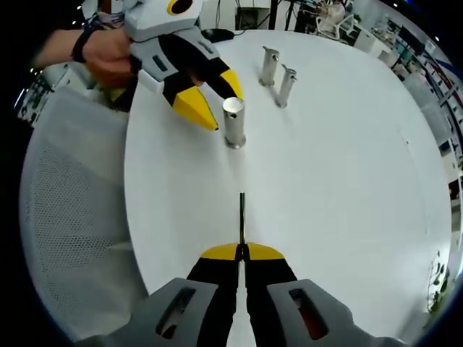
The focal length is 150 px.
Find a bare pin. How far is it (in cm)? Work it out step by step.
Pixel: (233, 121)
Edge pixels: (224, 123), (243, 122)
Span in the image = √((243 − 224)² + (123 − 122)²) = 19 px
True span ≈ 1.8 cm
Depth = focal length × true span / span in the image = 150 × 1.8 / 19 = 14.2 cm
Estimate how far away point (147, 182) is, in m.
0.169
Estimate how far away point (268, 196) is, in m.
0.165
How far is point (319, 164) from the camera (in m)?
0.176
